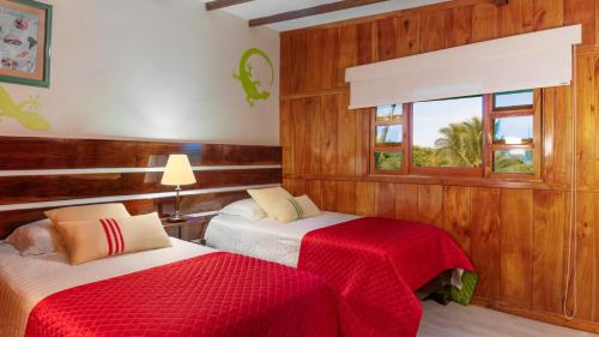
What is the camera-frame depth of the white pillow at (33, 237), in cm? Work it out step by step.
Opposite edges: (4, 240), (59, 240)
Physical size across the line of sight: about 33.5 cm
Size in the image = 59 - 4 = 55 px
Focal length: about 380 px
Depth = focal length * physical size / size in the image = 380 * 33.5 / 55 = 231.5 cm
